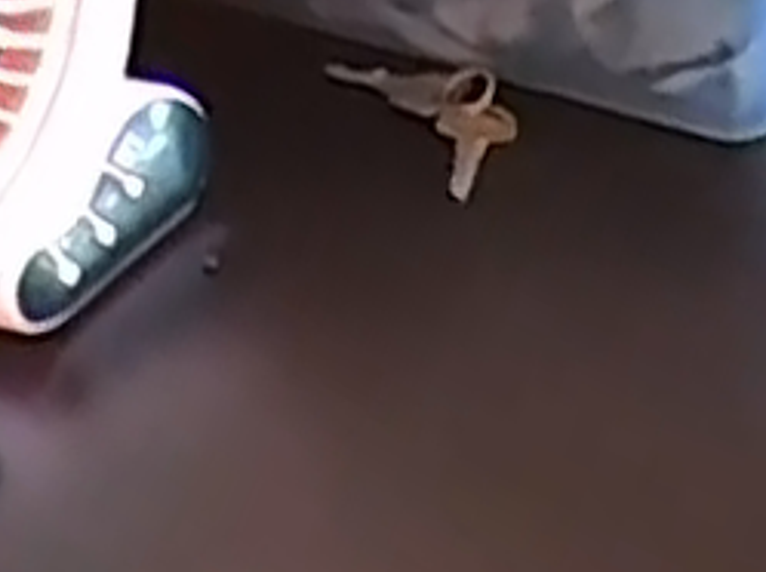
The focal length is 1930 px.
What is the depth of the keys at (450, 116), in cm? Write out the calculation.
Edges: (328, 63), (468, 199)
True span ≈ 6.4 cm
Span in the image = √((468 - 328)² + (199 - 63)²) = 195 px
Depth = focal length · true span / span in the image = 1930 · 6.4 / 195 = 63.3 cm
